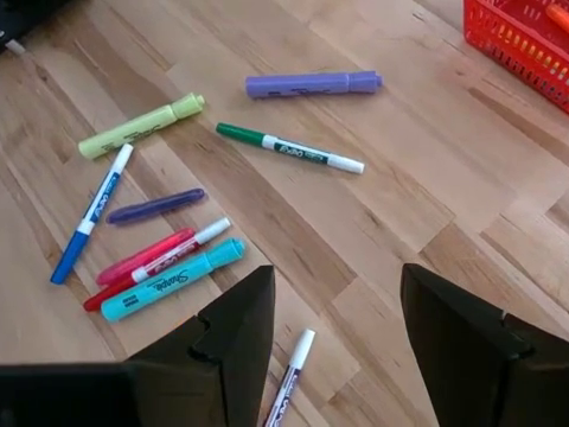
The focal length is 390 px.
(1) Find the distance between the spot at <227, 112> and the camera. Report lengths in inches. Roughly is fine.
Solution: The depth is 14 in.
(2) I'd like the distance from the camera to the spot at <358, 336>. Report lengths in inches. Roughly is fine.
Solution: Roughly 11 in from the viewpoint.
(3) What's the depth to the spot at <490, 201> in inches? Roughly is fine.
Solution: The depth is 12 in.
